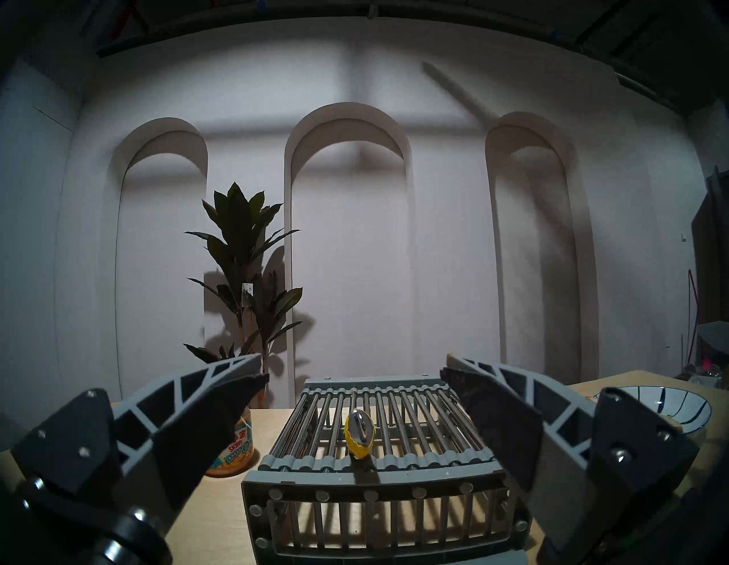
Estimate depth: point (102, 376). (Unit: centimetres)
153.9
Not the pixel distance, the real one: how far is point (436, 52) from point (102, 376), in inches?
126.4
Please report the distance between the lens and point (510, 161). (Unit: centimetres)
192.5
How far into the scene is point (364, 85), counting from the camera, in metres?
1.708
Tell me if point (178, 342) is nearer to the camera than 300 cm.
yes
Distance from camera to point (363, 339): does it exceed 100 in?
no
